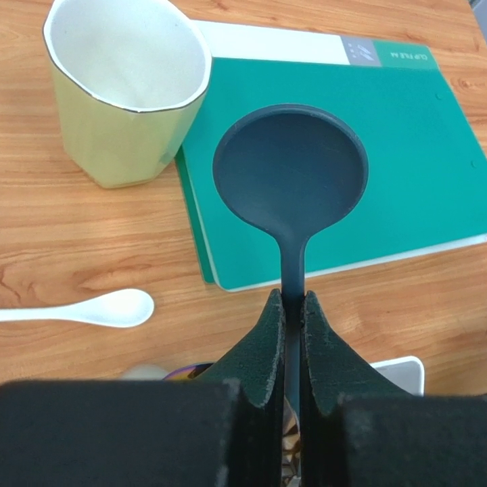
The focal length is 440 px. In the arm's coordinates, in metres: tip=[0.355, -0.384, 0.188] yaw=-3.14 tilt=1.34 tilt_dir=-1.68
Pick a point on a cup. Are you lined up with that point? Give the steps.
Cup: at (129, 53)
Spot straight below the gripper: (183, 375)
Error right in the picture ≈ -0.074 m
Error up in the picture ≈ 0.180 m
Picture right, in the arm's axes = (cos(yaw), sin(yaw)) = (cos(-3.14), sin(-3.14)) = (-1.000, -0.002)
Picture up, in the arm's axes = (-sin(yaw), cos(yaw)) = (0.002, -1.000)
Move = error right * picture right + error up * picture up = -0.074 * (-1.000, -0.002) + 0.180 * (0.002, -1.000) = (0.074, -0.180) m
New position = tip + move = (0.355, -0.384) + (0.074, -0.180) = (0.429, -0.564) m
Distance to move = sqrt(0.074^2 + (-0.180)^2) = 0.195 m
Lined up (within 0.02 m)? 0.195 >= 0.02, so no
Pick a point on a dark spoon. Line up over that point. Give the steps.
Dark spoon: at (291, 161)
Spot straight below the gripper: (183, 375)
Error right in the picture ≈ -0.018 m, after correcting for the viewing angle (in raw pixels, the point is right of the landing spot)
Error up in the picture ≈ 0.029 m
Picture right, in the arm's axes = (cos(yaw), sin(yaw)) = (cos(-3.14), sin(-3.14)) = (-1.000, -0.002)
Picture up, in the arm's axes = (-sin(yaw), cos(yaw)) = (0.002, -1.000)
Move = error right * picture right + error up * picture up = -0.018 * (-1.000, -0.002) + 0.029 * (0.002, -1.000) = (0.018, -0.029) m
New position = tip + move = (0.355, -0.384) + (0.018, -0.029) = (0.373, -0.413) m
Distance to move = sqrt(0.018^2 + (-0.029)^2) = 0.034 m
Already lined up (within 0.02 m)? 0.034 >= 0.02, so no
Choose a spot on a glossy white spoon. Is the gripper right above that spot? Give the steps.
Glossy white spoon: at (120, 310)
Spot straight below the gripper: (183, 375)
Error right in the picture ≈ -0.047 m
Error up in the picture ≈ 0.035 m
Picture right, in the arm's axes = (cos(yaw), sin(yaw)) = (cos(-3.14), sin(-3.14)) = (-1.000, -0.002)
Picture up, in the arm's axes = (-sin(yaw), cos(yaw)) = (0.002, -1.000)
Move = error right * picture right + error up * picture up = -0.047 * (-1.000, -0.002) + 0.035 * (0.002, -1.000) = (0.047, -0.035) m
New position = tip + move = (0.355, -0.384) + (0.047, -0.035) = (0.402, -0.419) m
Distance to move = sqrt(0.047^2 + (-0.035)^2) = 0.059 m
Lined up (within 0.02 m)? 0.059 >= 0.02, so no
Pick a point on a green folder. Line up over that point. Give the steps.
Green folder: at (433, 207)
Spot straight below the gripper: (183, 375)
Error right in the picture ≈ 0.205 m
Error up in the picture ≈ 0.164 m
Picture right, in the arm's axes = (cos(yaw), sin(yaw)) = (cos(-3.14), sin(-3.14)) = (-1.000, -0.002)
Picture up, in the arm's axes = (-sin(yaw), cos(yaw)) = (0.002, -1.000)
Move = error right * picture right + error up * picture up = 0.205 * (-1.000, -0.002) + 0.164 * (0.002, -1.000) = (-0.205, -0.164) m
New position = tip + move = (0.355, -0.384) + (-0.205, -0.164) = (0.150, -0.548) m
Distance to move = sqrt((-0.205)^2 + (-0.164)^2) = 0.263 m
Already lined up (within 0.02 m)? 0.263 >= 0.02, so no
